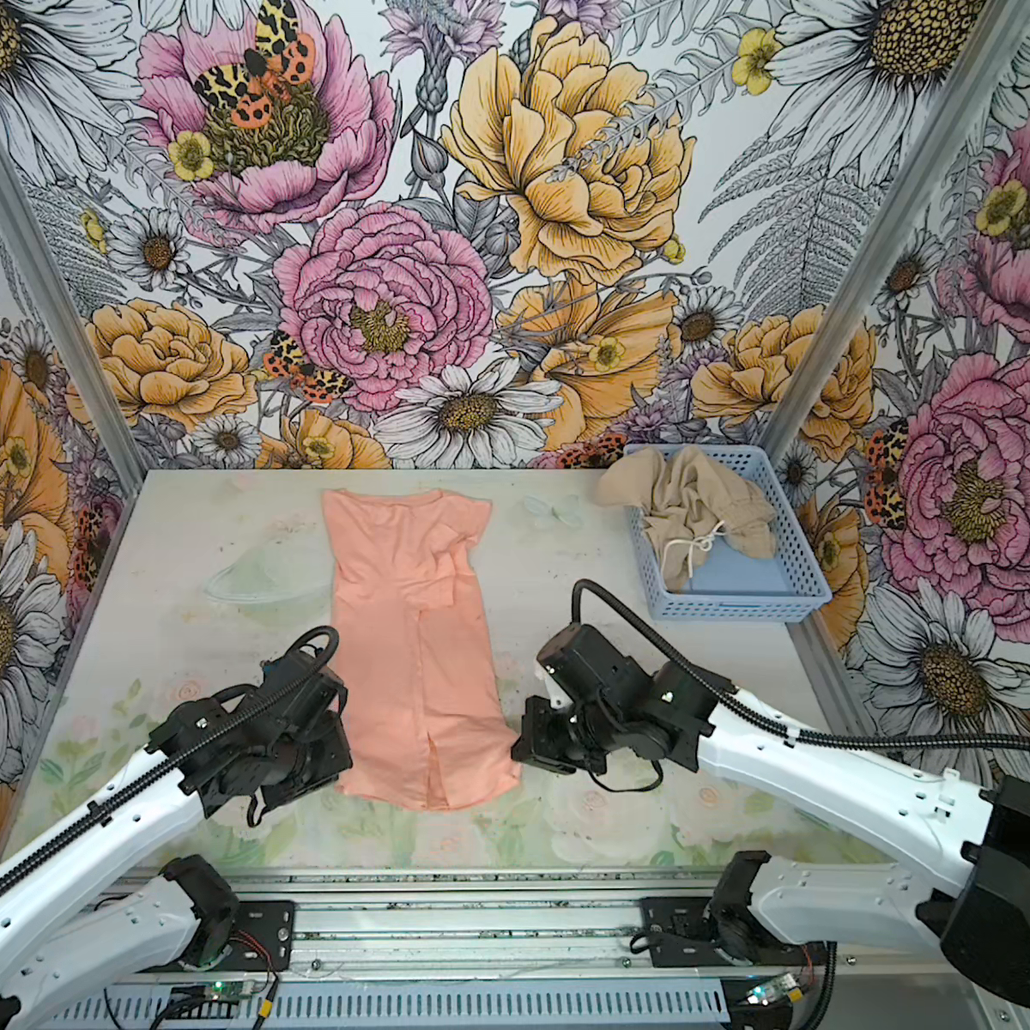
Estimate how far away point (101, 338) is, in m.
1.050
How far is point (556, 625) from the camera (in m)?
1.034
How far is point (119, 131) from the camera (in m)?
0.827
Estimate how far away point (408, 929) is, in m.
0.769
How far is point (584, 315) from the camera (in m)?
1.030
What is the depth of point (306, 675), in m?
0.583
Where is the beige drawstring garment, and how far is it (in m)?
(682, 500), 1.088 m
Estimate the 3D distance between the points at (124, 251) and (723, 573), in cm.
106.6
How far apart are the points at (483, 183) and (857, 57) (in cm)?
45.5
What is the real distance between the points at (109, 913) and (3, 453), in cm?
61.3
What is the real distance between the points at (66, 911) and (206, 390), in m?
0.861
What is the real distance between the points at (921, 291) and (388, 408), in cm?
79.0
